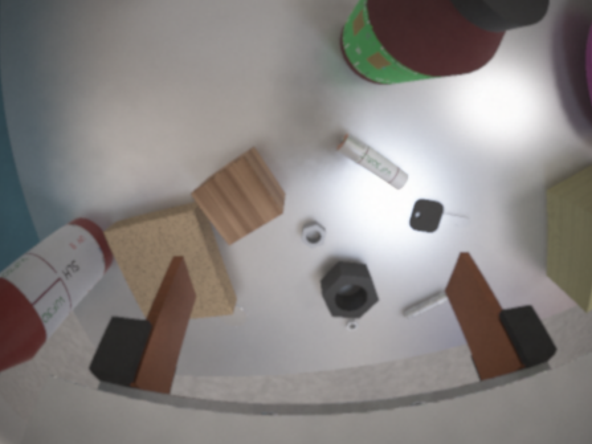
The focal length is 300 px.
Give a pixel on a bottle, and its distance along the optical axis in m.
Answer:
(439, 20), 0.068 m

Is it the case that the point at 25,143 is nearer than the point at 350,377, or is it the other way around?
the point at 25,143

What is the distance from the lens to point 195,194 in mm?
163

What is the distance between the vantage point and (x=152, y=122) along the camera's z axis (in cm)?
18.4

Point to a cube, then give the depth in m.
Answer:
(240, 196), 0.164 m

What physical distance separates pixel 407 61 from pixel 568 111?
21.3 cm

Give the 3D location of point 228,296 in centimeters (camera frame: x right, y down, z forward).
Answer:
(-5.1, 5.6, 21.8)

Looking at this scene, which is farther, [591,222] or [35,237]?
[35,237]

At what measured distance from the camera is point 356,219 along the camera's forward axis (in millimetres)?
211

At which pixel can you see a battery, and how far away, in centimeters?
(372,162), 18.0 centimeters

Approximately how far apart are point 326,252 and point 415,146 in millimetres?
100

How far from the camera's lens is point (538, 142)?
0.601 ft

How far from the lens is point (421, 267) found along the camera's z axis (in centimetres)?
22.6

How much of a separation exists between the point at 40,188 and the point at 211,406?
0.262 meters

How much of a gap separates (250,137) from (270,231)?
6.8 centimetres

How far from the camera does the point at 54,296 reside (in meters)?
0.147

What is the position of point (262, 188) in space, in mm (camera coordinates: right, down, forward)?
(-18, -18, 162)

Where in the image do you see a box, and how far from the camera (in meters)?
(155,249), 0.197 meters

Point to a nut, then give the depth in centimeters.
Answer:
[313, 240], 21.4 centimeters

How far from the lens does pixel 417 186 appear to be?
0.658 ft

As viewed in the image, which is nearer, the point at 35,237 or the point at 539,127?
the point at 539,127

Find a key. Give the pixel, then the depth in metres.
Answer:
(432, 216), 0.206 metres

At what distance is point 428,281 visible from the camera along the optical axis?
232 mm
